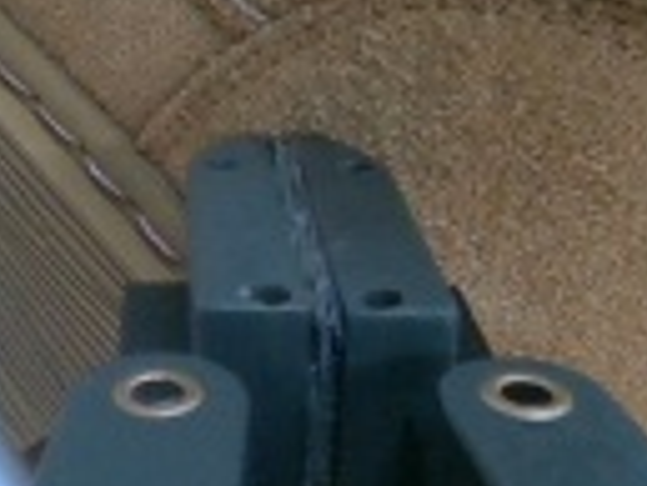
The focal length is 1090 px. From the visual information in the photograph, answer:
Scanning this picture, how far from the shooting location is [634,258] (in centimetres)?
12.4

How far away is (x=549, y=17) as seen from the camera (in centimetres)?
11.6

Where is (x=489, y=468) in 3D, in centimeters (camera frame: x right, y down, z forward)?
(1.0, 1.4, 7.0)

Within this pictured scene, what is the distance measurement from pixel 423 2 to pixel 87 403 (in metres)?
0.065

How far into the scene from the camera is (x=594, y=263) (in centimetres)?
12.5

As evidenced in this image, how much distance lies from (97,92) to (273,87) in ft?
0.091

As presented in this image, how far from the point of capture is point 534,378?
80 mm

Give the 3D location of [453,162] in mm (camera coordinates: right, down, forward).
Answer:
(14, -9, 121)

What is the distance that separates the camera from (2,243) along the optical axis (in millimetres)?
137

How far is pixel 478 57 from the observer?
0.120 metres

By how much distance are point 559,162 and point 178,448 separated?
0.217 feet

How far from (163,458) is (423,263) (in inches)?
1.23

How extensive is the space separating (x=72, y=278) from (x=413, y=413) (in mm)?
62

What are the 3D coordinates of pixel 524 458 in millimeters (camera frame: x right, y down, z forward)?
(13, 14, 71)

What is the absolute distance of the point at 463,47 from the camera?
12.0 cm

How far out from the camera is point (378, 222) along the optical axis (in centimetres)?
9.7

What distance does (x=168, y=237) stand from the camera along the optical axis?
0.127m

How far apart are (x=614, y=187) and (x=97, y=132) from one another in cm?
6.1
